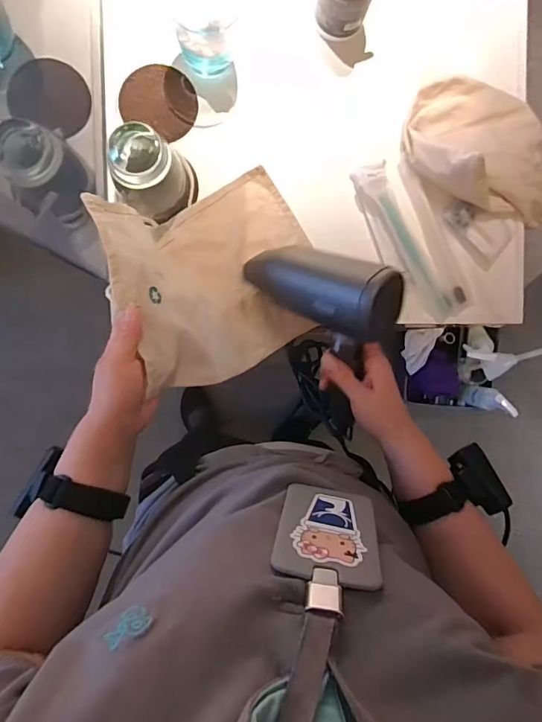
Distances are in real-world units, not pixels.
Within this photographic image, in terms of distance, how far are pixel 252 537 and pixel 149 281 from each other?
27.0 cm

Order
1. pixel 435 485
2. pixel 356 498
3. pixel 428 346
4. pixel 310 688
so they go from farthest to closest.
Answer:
pixel 428 346
pixel 435 485
pixel 356 498
pixel 310 688

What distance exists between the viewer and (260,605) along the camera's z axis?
0.812 ft

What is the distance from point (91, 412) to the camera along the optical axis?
412 mm

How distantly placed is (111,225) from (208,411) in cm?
91.4

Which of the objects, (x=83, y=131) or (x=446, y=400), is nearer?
(x=83, y=131)

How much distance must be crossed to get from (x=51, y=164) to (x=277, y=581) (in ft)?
1.555

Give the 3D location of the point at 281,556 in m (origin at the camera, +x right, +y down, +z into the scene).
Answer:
(0.007, 0.123, 0.280)

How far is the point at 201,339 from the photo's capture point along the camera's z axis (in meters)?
0.490

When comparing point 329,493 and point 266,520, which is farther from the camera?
point 329,493

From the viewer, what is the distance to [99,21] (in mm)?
534

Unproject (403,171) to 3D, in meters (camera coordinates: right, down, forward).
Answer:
(0.173, -0.246, 0.577)

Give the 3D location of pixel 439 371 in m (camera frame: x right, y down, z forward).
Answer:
(0.462, 0.030, 1.217)

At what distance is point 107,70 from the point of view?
1.770 feet

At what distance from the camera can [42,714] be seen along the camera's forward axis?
0.634 feet

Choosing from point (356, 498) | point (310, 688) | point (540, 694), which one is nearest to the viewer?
point (310, 688)

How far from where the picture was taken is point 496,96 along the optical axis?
57.9 centimetres

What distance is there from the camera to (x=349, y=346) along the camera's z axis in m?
0.464

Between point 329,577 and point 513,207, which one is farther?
point 513,207

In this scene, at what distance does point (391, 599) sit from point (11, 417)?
1512 millimetres

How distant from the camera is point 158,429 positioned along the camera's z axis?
122.4 cm

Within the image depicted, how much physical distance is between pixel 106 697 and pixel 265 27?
69.6 centimetres

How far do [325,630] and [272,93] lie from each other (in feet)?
2.043
